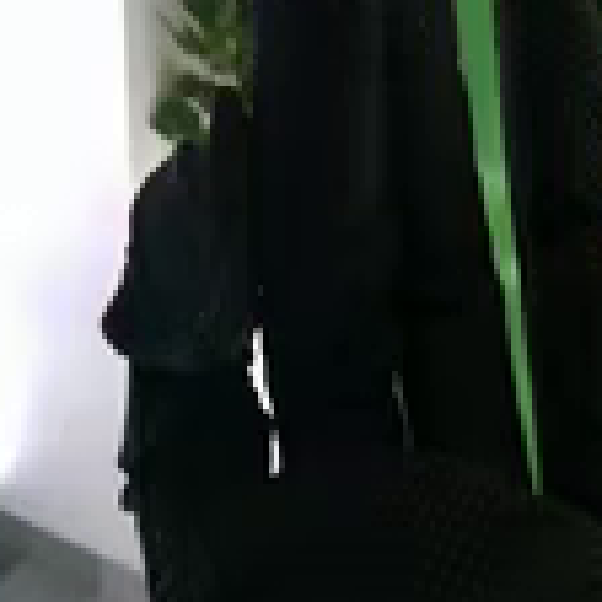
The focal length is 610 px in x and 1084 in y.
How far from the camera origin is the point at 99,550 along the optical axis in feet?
10.035

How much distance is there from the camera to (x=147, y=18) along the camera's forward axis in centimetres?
263.5

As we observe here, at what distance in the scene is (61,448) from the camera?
3064mm

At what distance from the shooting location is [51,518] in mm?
3167

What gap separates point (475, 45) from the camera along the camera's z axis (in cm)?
118.4

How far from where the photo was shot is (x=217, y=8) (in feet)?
8.655

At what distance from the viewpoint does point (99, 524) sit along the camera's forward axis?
3.033 m
